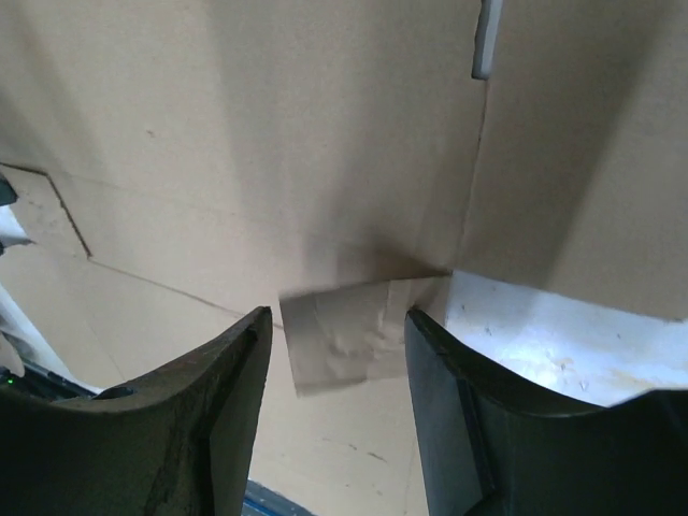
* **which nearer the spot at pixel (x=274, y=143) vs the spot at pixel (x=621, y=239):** spot at pixel (x=621, y=239)
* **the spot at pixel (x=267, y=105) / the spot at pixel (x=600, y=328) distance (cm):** 12.4
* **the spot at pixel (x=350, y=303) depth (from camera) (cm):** 16.2
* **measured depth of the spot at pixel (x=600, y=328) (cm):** 12.9
